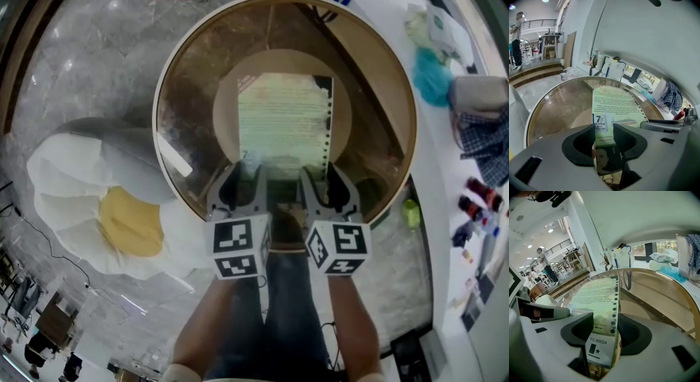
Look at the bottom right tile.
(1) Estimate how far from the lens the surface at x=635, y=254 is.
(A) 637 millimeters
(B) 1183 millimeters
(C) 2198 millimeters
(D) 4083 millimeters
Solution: A
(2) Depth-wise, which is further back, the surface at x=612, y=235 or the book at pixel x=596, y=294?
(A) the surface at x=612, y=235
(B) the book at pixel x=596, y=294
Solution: A
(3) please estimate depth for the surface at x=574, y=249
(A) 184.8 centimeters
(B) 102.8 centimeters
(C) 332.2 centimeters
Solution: A
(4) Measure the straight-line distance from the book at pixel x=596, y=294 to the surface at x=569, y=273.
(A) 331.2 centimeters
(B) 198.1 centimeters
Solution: A
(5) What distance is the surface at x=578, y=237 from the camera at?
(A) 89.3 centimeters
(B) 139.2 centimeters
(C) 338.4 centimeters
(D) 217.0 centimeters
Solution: B
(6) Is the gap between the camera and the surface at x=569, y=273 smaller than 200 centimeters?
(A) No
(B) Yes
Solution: A
